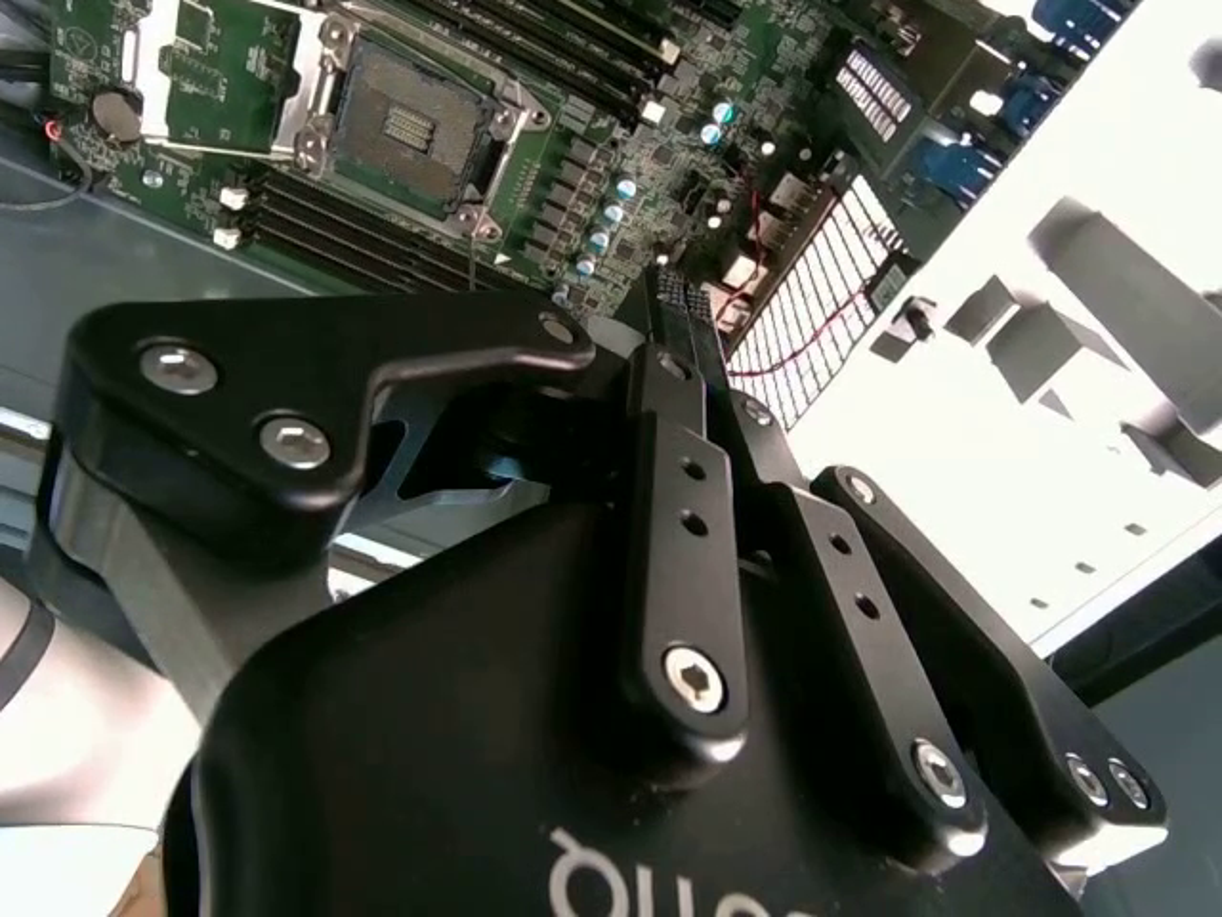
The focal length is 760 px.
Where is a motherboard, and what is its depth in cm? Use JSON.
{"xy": [554, 148], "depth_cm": 32.2}
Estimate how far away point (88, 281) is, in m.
0.304
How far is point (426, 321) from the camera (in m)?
0.103
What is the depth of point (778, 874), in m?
0.066
